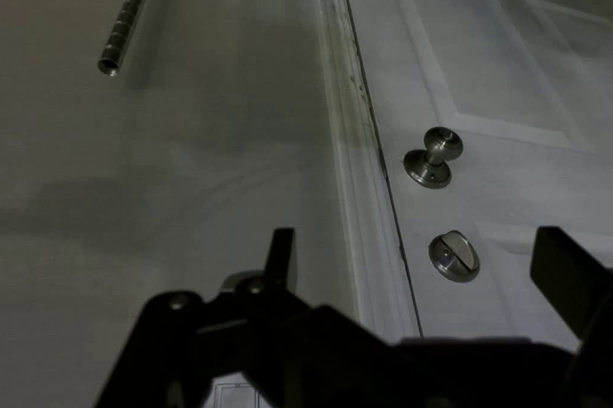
The plate at 236,402 is where the round knob has to end up. Which way does it move, left or right?
left
To drag the round knob across to the deadbolt, does it go up or down in the image?
down
The plate at 236,402 doesn't move, so does the round knob have to travel farther from the camera or closer to the camera to get to it?
closer
Using the plate at 236,402 as the anchor, say whether the deadbolt is right or left of it in the image.
right
The plate at 236,402 is the goal; which way does the deadbolt move relative to the camera: farther or closer?
closer
Measured from the plate at 236,402, is the round knob up or down in the camera frame?
up
Is the 10cm opening of the gripper too small for the round knob? (yes/no)
no
